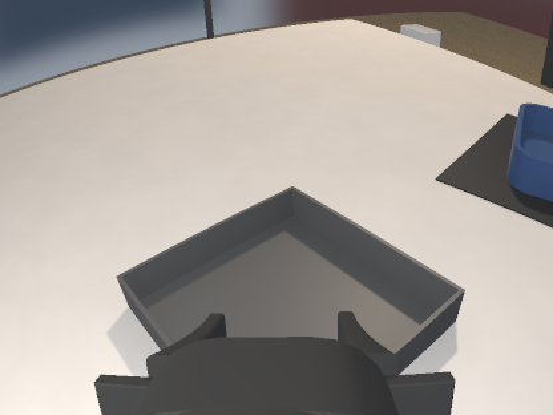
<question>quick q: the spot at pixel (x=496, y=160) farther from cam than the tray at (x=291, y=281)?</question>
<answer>yes</answer>
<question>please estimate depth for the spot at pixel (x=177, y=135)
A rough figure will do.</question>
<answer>about 60 centimetres</answer>
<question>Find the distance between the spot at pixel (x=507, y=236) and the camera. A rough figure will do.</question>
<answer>about 38 centimetres</answer>
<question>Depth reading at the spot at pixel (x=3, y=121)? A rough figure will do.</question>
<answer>about 77 centimetres</answer>
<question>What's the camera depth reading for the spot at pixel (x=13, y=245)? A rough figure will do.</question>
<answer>about 42 centimetres</answer>
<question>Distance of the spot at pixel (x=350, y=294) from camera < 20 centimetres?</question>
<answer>no</answer>
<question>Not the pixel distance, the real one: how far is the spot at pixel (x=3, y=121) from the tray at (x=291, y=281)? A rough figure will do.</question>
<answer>about 74 centimetres</answer>
